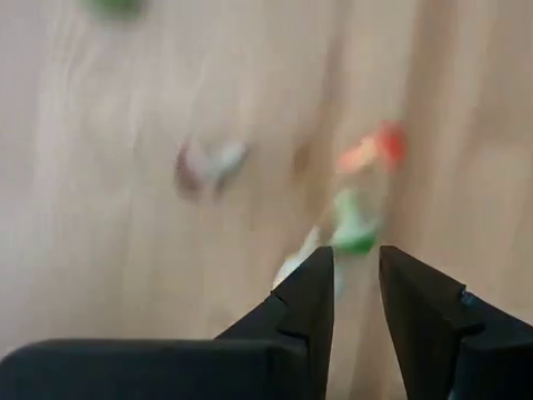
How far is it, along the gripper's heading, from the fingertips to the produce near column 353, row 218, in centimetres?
9.1 centimetres.
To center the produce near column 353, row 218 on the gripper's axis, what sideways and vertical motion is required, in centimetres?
0.8 centimetres to the right, 2.2 centimetres down.
